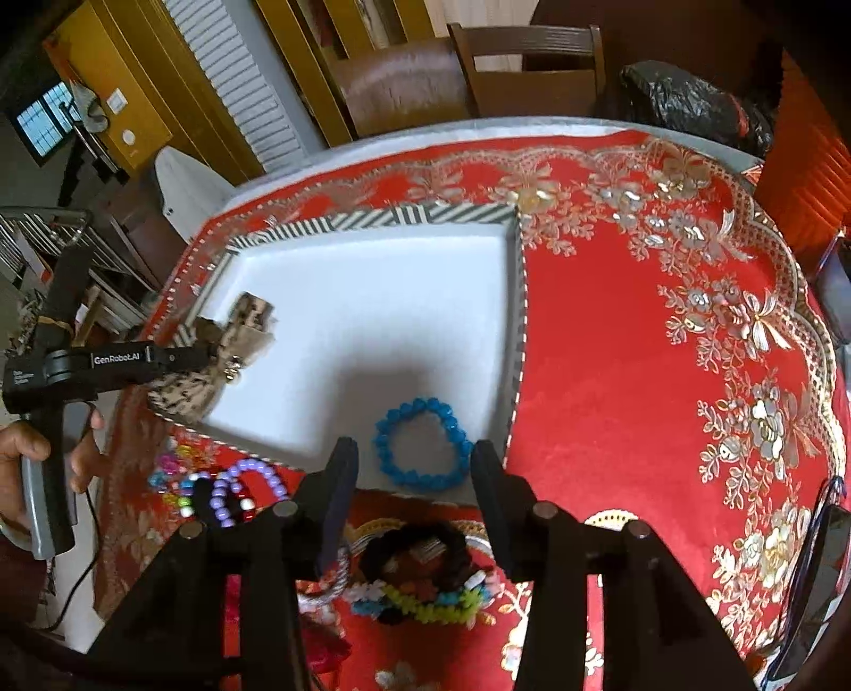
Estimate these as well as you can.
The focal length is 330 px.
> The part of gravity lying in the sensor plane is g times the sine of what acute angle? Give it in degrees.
33
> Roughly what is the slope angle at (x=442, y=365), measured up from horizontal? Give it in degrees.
1
